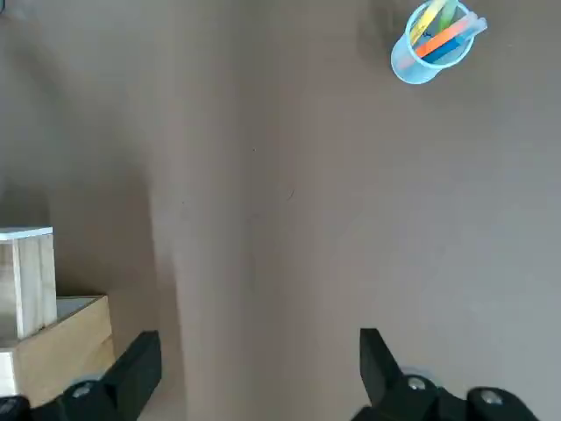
The distance between the camera and pixel x=251, y=296 comes out to 60.8 centimetres.
The distance from the camera to pixel x=276, y=342 is 61.4 centimetres.
Pixel x=284, y=196 lies at roughly 58.5 centimetres from the camera.
Relative to the camera, pixel x=220, y=189 sits at a depth of 59.2 centimetres.
